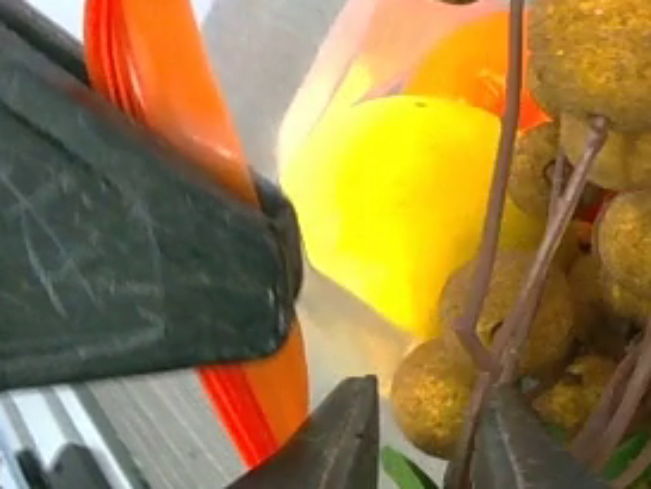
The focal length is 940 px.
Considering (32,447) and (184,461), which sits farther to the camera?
(32,447)

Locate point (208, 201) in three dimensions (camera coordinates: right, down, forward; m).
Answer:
(-0.011, -0.004, 0.092)

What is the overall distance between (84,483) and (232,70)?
25.1 cm

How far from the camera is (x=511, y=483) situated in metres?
0.10

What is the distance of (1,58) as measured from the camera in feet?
0.29

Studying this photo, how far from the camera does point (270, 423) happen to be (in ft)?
0.41

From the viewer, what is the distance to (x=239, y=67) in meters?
0.57

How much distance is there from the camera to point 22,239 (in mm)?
91

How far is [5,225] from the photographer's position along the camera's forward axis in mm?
91

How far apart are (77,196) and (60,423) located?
48.7cm

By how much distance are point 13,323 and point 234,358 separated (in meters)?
0.02

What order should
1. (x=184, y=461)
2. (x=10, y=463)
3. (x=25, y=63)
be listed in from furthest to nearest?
1. (x=10, y=463)
2. (x=184, y=461)
3. (x=25, y=63)

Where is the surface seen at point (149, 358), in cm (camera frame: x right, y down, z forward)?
(-1.7, 1.1, 9.3)

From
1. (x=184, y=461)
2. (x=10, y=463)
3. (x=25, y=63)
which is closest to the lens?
(x=25, y=63)

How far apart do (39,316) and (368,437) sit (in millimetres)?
52

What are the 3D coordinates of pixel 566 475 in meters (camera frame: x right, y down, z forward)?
(0.026, 0.025, 0.098)

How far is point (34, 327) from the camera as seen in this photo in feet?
0.30

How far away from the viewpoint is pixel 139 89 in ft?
0.32

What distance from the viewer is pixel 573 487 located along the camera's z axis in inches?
3.73

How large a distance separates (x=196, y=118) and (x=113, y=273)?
0.02m

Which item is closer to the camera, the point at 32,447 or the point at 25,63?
the point at 25,63
